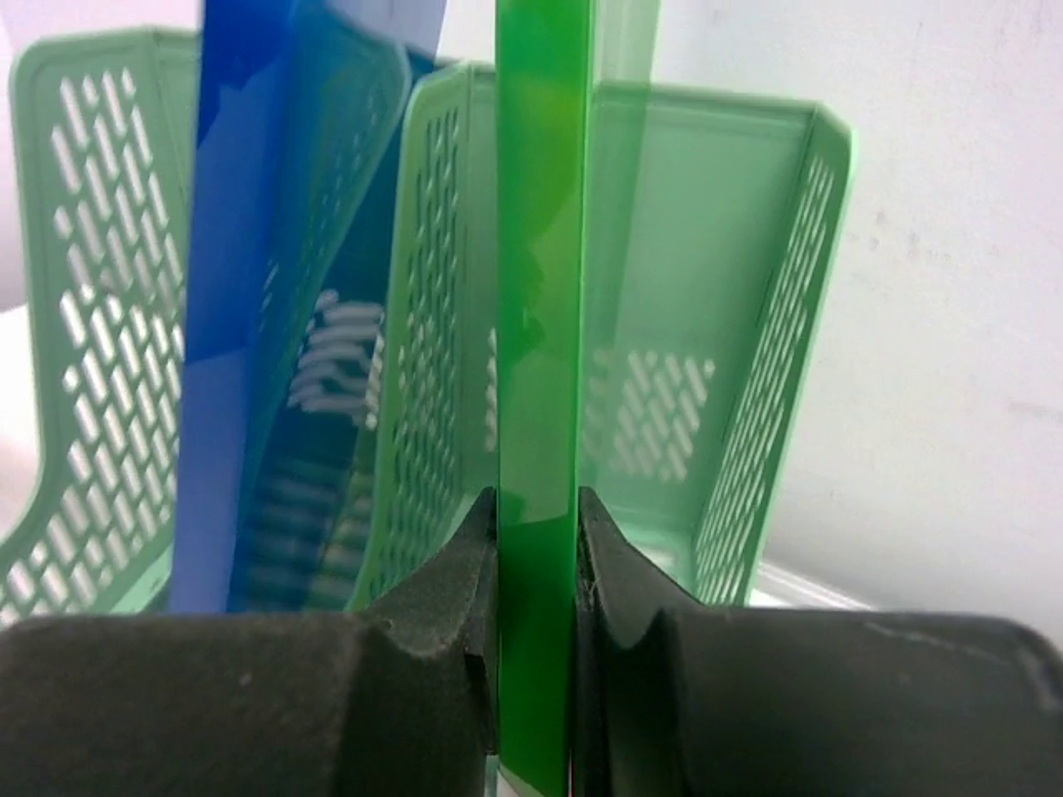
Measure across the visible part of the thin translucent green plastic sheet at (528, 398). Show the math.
Actual size ≈ 1.2 cm
Endpoints: (499, 398), (577, 398)
Size in pixels = 577 − 499 = 78 px
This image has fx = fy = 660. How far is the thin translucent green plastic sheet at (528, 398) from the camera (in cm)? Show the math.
Depth = focal length × actual size / size in pixels = 660 × 1.2 / 78 = 10.2 cm
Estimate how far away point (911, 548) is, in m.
0.415
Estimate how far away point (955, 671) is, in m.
0.033
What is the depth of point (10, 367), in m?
0.531
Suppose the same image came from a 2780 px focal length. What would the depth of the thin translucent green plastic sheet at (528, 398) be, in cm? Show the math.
Depth = focal length × actual size / size in pixels = 2780 × 1.2 / 78 = 42.8 cm
